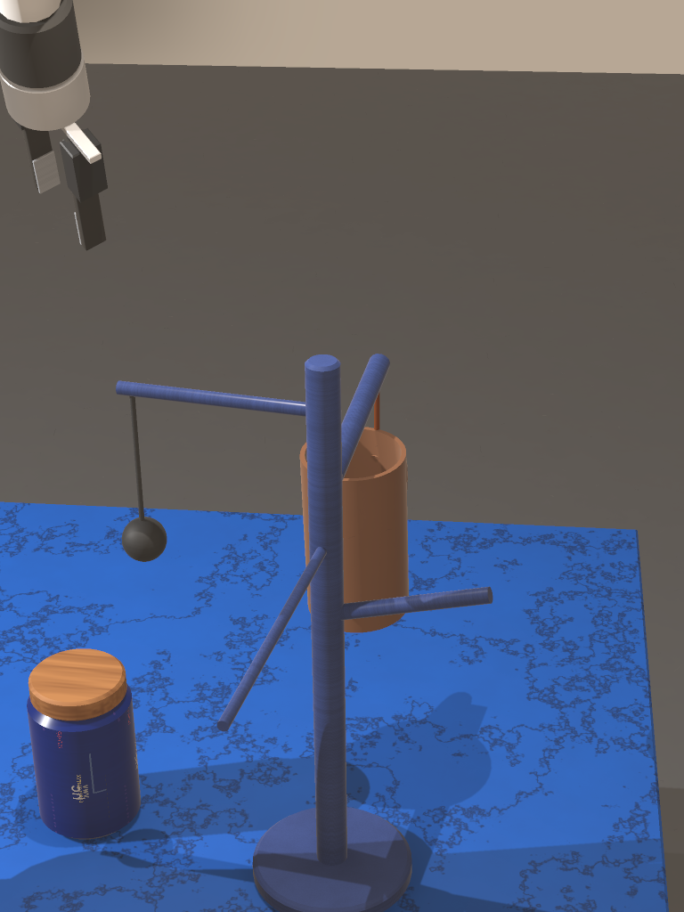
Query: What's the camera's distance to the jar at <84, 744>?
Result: Close to 110.5 cm.
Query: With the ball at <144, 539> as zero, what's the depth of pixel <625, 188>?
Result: About 314.4 cm.
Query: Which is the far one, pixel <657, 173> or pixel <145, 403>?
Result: Pixel <657, 173> is deeper.
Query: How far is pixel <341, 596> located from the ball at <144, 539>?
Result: 12.0 cm
